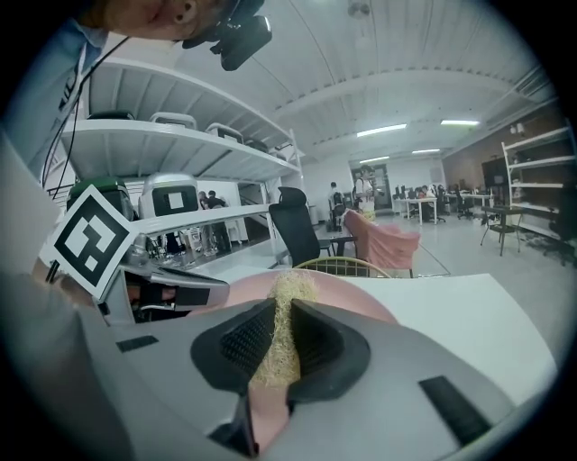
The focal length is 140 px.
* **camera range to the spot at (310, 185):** 4.94 m
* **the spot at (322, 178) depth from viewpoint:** 4.74 m
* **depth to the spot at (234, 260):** 1.12 m
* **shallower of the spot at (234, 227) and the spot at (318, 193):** The spot at (234, 227)
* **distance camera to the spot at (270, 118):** 2.11 m
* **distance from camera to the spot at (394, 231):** 1.28 m
